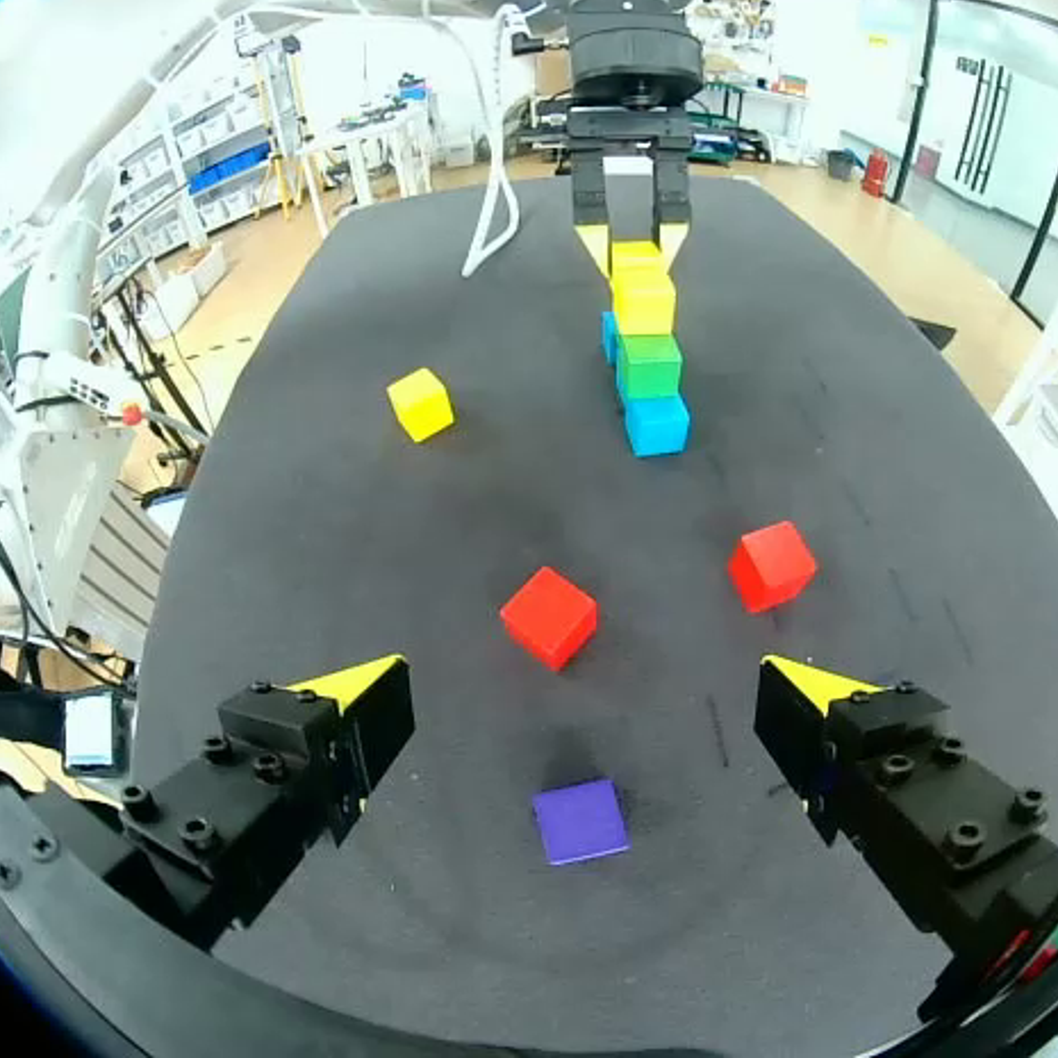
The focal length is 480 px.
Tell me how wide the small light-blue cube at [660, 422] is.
3.7 cm
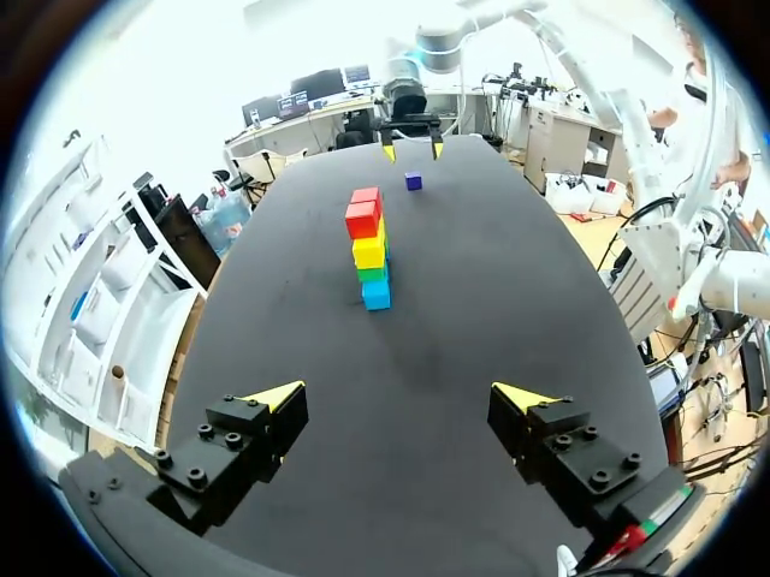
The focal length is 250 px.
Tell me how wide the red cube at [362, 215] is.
3.4 cm
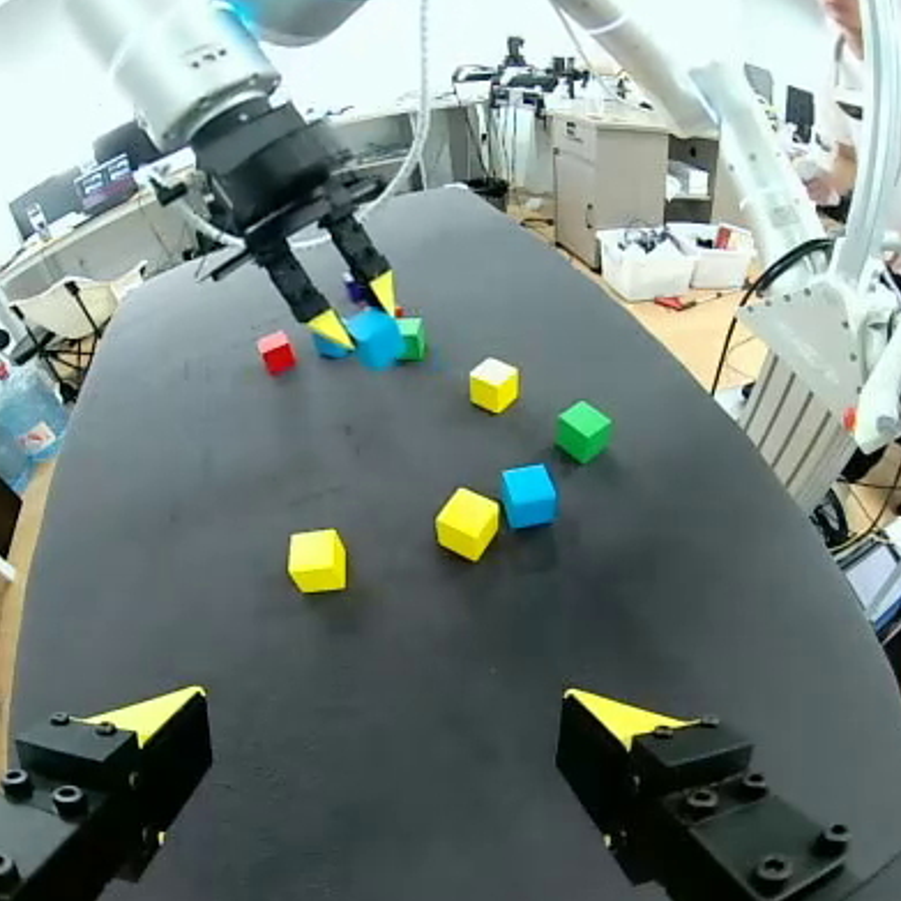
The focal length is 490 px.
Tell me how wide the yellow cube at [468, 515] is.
3.7 cm
